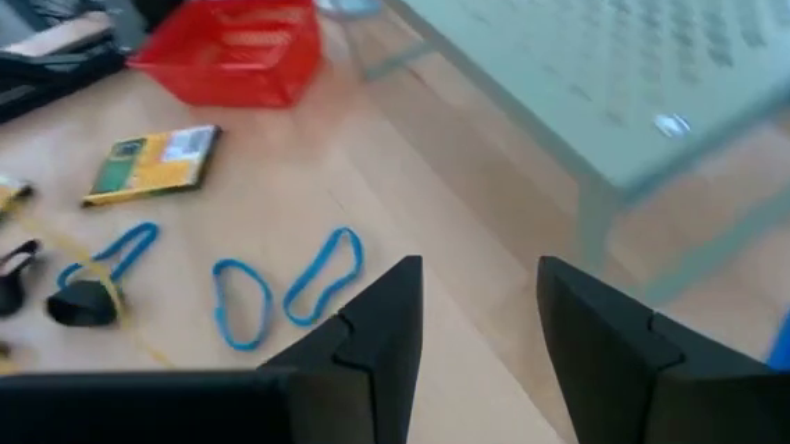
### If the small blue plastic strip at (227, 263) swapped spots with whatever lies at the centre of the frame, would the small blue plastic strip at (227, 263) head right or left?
right

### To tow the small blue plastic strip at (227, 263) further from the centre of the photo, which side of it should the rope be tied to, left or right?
left

